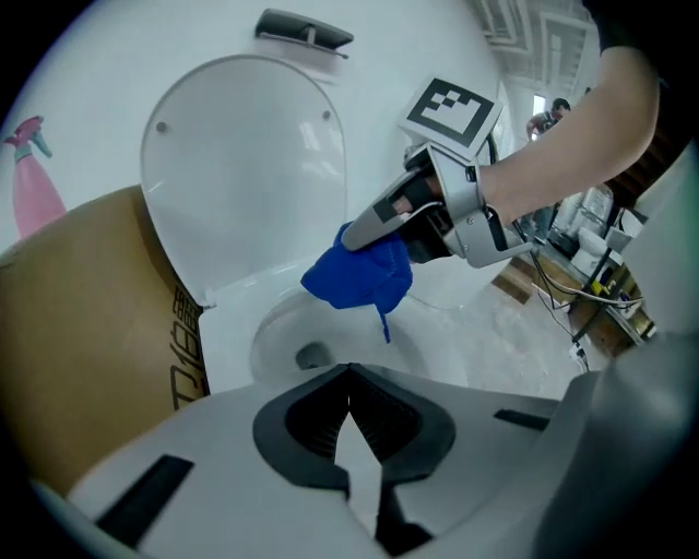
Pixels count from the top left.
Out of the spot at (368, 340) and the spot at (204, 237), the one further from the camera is the spot at (368, 340).
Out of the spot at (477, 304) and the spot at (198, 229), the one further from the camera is the spot at (477, 304).
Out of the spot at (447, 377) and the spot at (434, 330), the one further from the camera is the spot at (434, 330).
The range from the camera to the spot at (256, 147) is 20.6 centimetres.
